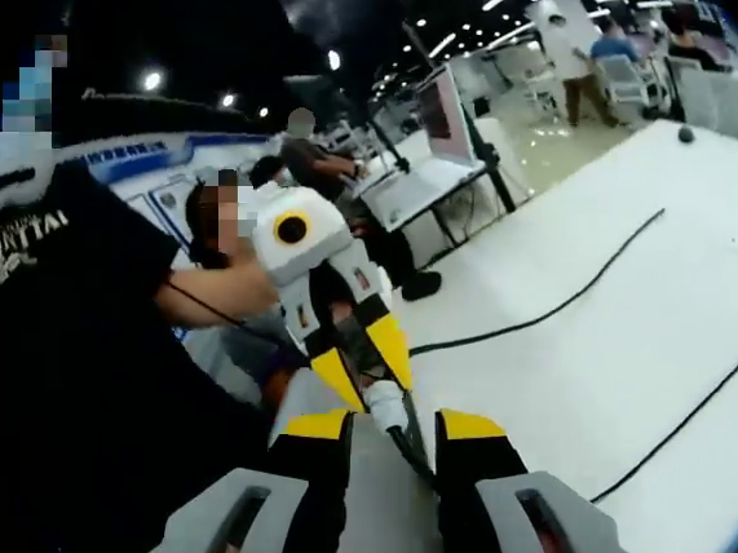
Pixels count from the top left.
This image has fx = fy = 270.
Next: pixel 538,158 or pixel 362,253, which is closer to the camera? Use a full sentence.
Answer: The nearer to the camera, of pixel 538,158 and pixel 362,253, is pixel 362,253.
I want to know how far pixel 243,151 is from the camera. Tell me briefly.
Answer: From the lens, pixel 243,151 is about 3.16 m away.
Distance of pixel 259,125 from the lens? Tell me briefly.
Answer: The camera depth at pixel 259,125 is 3.62 m.
